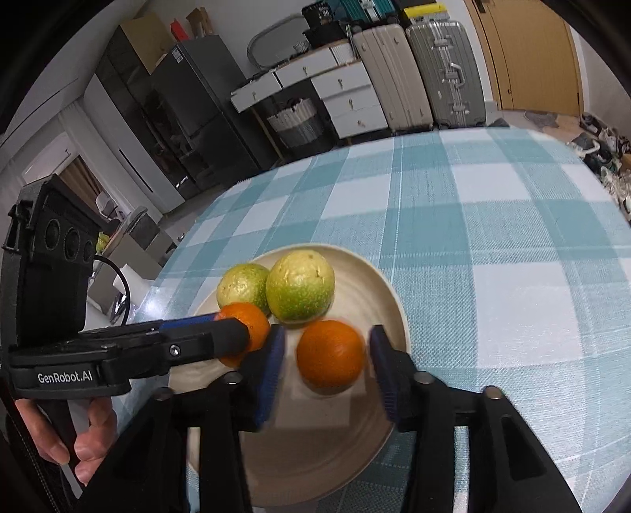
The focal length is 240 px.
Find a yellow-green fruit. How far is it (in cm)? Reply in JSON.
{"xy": [301, 282], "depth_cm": 15.8}
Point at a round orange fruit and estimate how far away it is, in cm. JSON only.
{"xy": [329, 351], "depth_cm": 11.4}
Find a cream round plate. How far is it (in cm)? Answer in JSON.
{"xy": [316, 442], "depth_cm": 12.4}
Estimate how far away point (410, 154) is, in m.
0.30
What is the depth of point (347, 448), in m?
0.11
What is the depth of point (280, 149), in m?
1.87
